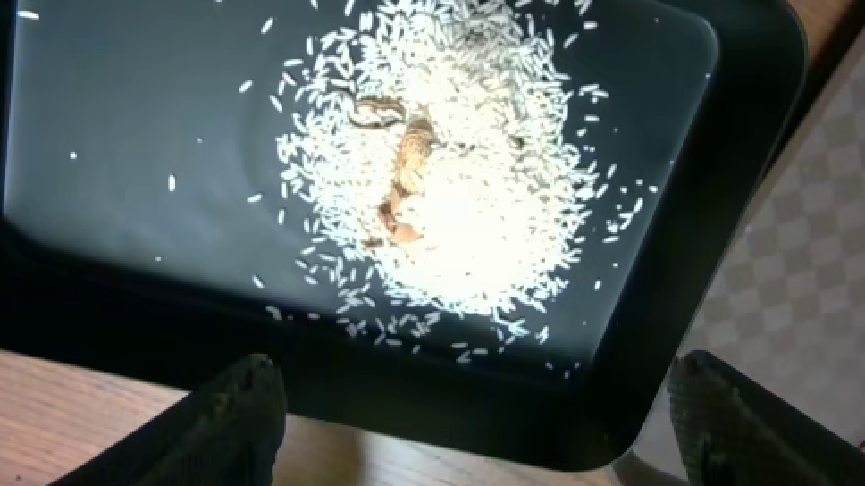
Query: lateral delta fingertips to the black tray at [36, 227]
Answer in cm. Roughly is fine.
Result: left 17
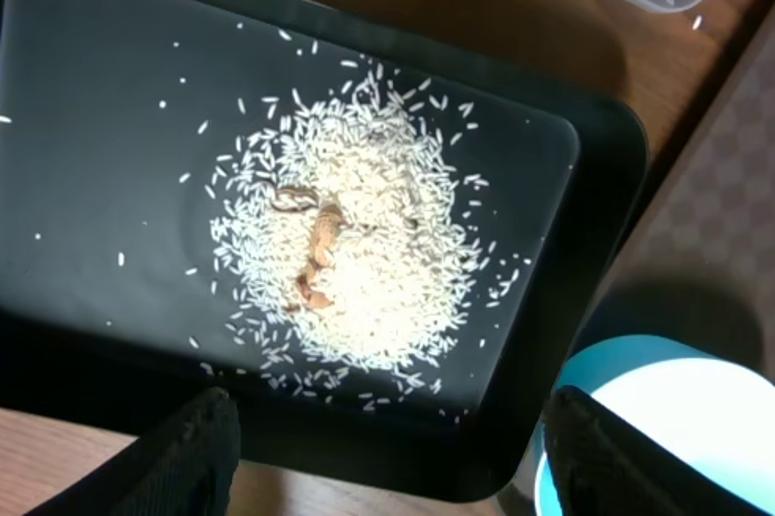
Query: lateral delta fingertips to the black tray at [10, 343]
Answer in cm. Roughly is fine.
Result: left 18
